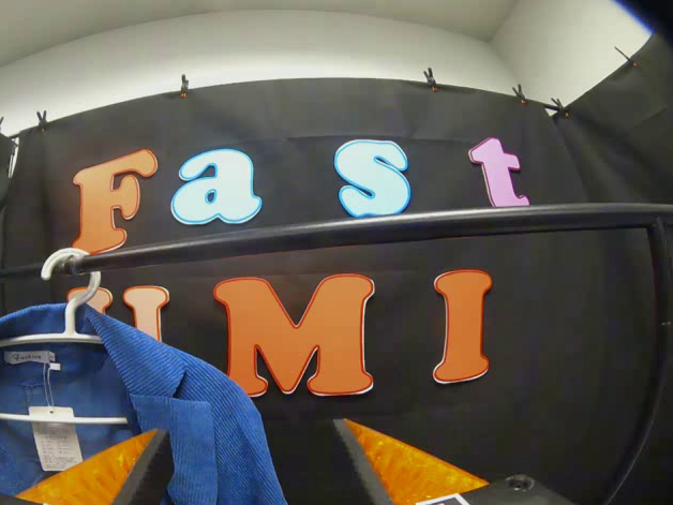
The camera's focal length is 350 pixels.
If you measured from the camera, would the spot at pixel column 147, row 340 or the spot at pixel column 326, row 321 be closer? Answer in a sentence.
Looking at the spot at pixel column 147, row 340 and the spot at pixel column 326, row 321, what sits nearer the lens is the spot at pixel column 147, row 340.
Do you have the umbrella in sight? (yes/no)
No.
